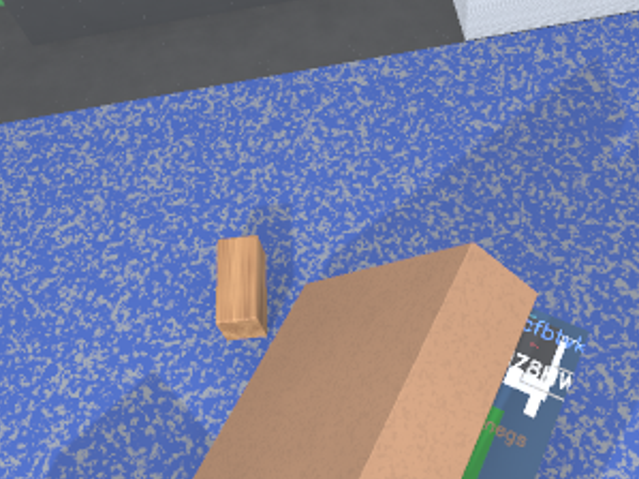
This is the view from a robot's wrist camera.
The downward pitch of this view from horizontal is 61 deg.
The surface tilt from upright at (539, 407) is 90 deg.
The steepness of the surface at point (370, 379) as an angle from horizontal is 53 deg.
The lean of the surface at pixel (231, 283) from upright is 90 deg.
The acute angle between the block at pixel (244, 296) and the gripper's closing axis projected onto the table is 86 deg.
